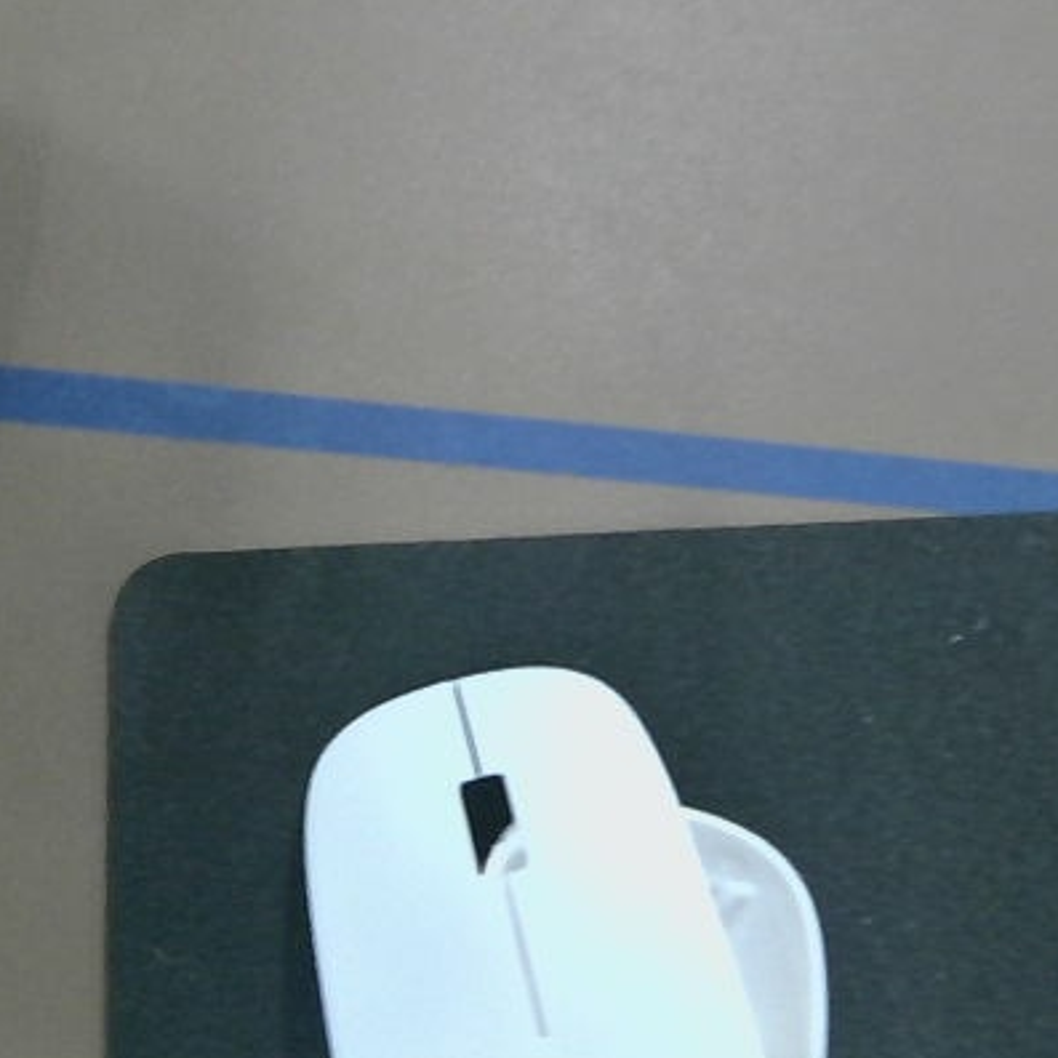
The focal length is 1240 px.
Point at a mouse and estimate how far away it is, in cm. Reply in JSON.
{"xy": [451, 1000], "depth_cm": 18.8}
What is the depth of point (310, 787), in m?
0.22
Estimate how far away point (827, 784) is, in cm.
23.4
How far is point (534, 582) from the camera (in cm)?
23.5
